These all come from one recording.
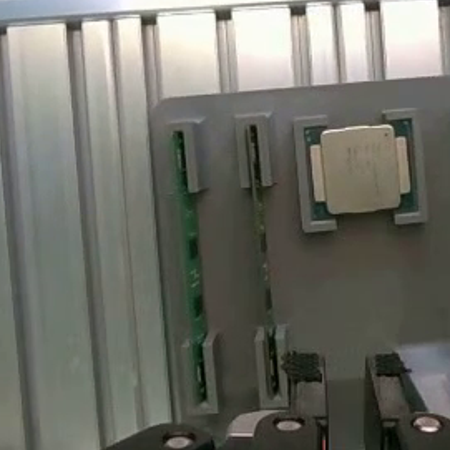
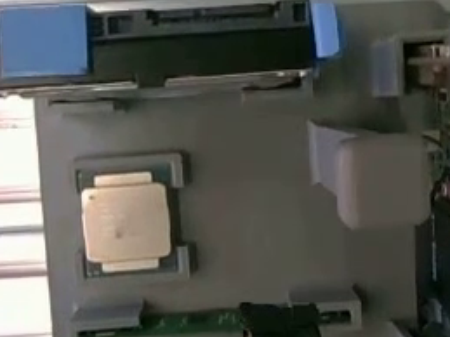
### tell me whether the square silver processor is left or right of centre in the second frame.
Left

